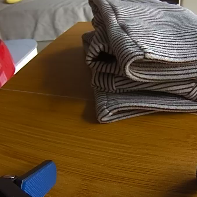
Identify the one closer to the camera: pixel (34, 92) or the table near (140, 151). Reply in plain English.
Going with the table near (140, 151).

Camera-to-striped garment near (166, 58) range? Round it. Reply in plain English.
I'd estimate 0.16 m.

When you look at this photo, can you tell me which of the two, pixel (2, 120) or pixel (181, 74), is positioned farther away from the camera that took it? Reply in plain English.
It's pixel (2, 120).

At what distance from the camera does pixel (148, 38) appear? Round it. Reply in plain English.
Looks like 0.17 m.

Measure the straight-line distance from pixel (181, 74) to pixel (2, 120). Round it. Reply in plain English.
I'd say 0.17 m.

